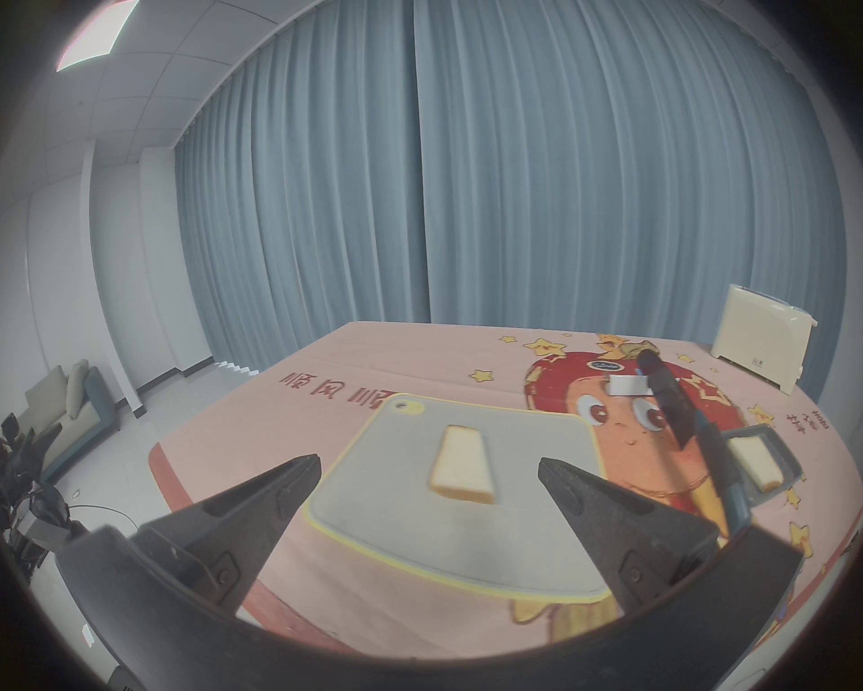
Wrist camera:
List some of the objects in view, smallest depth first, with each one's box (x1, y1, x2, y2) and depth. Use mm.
grey cutting board: [307, 395, 608, 602], 176 mm
bread slice: [429, 425, 496, 504], 188 mm

